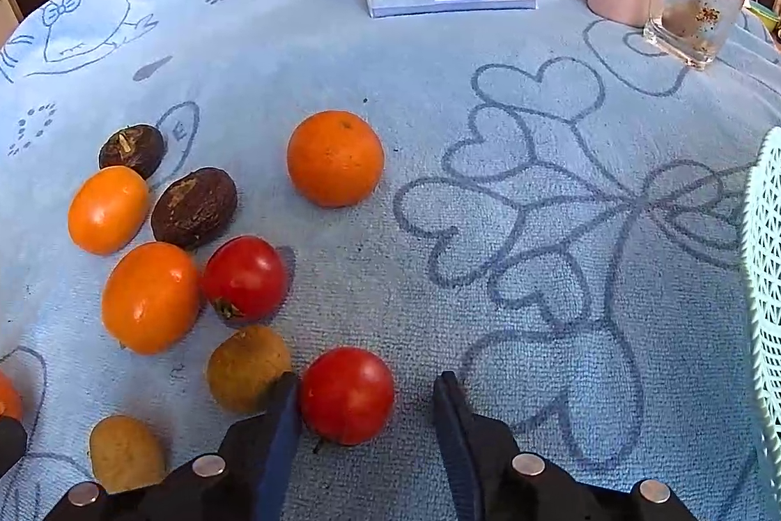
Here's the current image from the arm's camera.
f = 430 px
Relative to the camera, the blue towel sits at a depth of fifteen centimetres.
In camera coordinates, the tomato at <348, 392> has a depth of eleven centimetres.
